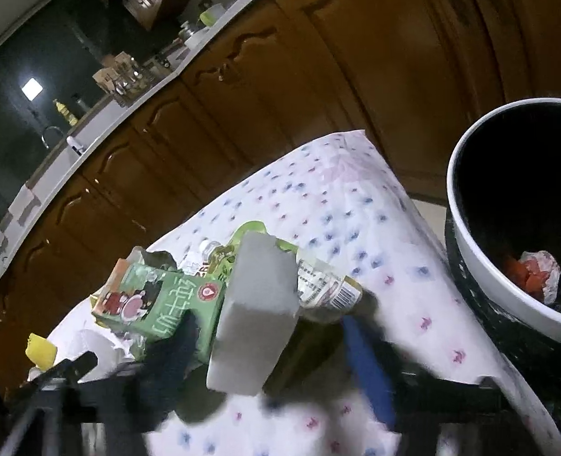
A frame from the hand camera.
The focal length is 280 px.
> does the white block seen at (257, 316) exceed 200 mm in distance from the camera
Yes or no?
no
> From the camera's point of view, which is nearer: the spot at pixel (251, 329) or the spot at pixel (141, 204)?
The spot at pixel (251, 329).
> does the spot at pixel (242, 145) sit further than 900 mm away from the lens
Yes or no?
yes
> Okay, the spot at pixel (442, 267) versus the spot at pixel (390, 71): which one's closer to the camera?
The spot at pixel (442, 267) sits closer.
> Could you check which is nearer to the camera, the spot at pixel (343, 180) or the spot at pixel (368, 17)?
The spot at pixel (343, 180), I think.
